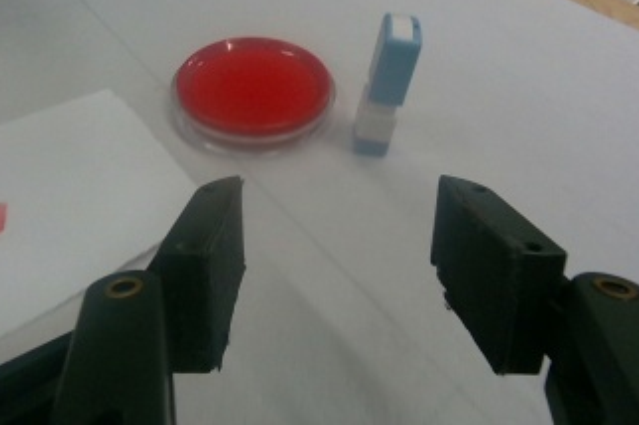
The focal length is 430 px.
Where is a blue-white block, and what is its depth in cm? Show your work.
Location: (399, 38)
Endpoints: (383, 104), (406, 16)
Size in pixels = √((406 − 383)² + (104 − 16)²) = 91 px
Physical size ≈ 3.5 cm
Distance = focal length × physical size ÷ size in pixels = 430 × 3.5 ÷ 91 = 16.5 cm
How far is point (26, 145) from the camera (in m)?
0.194
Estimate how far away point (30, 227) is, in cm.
16.7
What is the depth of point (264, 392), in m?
0.134
